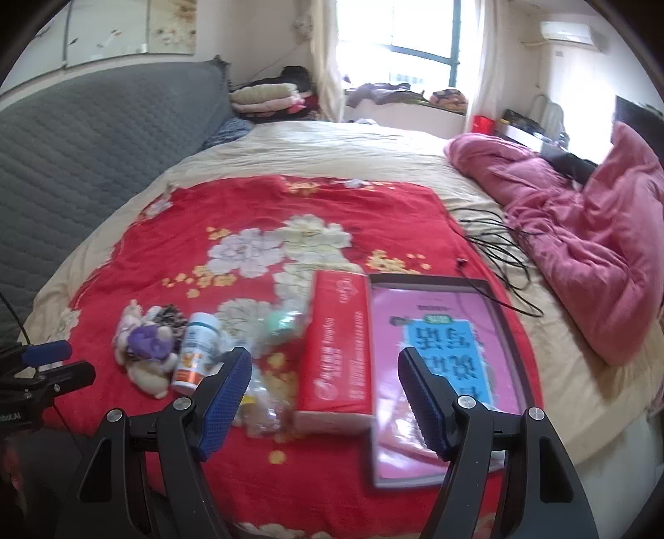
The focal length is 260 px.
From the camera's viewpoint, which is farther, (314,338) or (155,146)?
(155,146)

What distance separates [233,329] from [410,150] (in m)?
1.182

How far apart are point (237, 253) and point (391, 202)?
15.91 inches

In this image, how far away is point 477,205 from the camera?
69.4 centimetres

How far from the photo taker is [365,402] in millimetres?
209

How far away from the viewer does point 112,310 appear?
35.5cm

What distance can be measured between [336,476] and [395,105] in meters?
3.103

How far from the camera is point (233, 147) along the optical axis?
106.3 cm

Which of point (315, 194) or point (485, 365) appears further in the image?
point (315, 194)

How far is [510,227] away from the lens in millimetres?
590

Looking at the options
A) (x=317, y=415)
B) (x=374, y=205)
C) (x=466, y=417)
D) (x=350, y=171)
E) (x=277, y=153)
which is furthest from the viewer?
(x=277, y=153)

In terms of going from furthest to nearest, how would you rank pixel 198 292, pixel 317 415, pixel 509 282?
pixel 509 282 > pixel 198 292 > pixel 317 415

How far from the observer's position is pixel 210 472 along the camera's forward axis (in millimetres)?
203

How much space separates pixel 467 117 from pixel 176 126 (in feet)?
9.515

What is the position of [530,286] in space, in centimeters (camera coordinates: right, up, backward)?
(45.1, -0.5, -43.7)

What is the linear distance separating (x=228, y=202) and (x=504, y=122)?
3217mm

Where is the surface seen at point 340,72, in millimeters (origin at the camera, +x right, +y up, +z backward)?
(128, 2043, -1853)

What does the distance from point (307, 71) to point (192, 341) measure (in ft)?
9.485

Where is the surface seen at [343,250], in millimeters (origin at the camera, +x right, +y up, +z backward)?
(33, 65, -495)

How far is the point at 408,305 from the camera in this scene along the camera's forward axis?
15.25 inches

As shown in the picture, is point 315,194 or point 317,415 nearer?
point 317,415

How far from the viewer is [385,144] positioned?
1.148m

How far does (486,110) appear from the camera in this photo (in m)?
2.038
